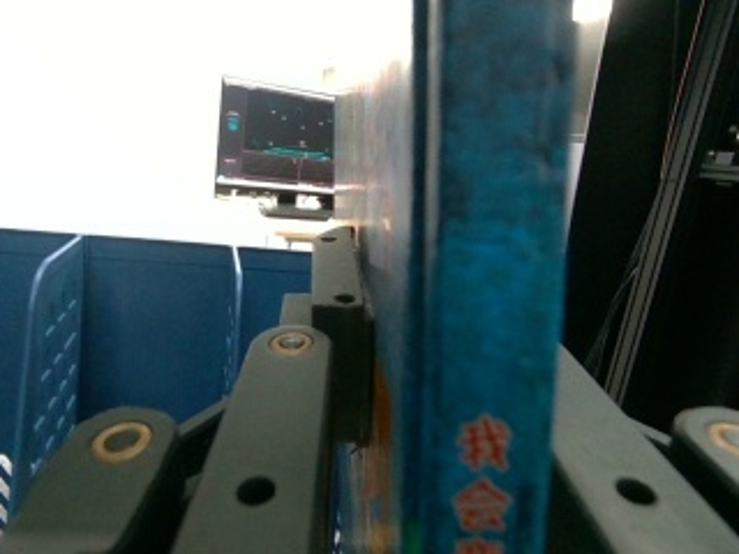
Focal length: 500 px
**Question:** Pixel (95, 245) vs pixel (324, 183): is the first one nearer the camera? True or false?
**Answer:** true

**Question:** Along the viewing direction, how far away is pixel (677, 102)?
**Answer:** Looks like 1.37 metres.

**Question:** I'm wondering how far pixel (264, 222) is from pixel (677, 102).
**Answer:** They're about 1.28 metres apart.

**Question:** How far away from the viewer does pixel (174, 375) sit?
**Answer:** Depth: 0.29 metres.

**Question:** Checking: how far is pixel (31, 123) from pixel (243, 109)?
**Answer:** Just about 0.62 metres.

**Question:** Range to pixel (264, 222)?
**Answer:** That's 1.74 metres.

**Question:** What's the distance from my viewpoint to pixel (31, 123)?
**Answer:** 1.19 metres.

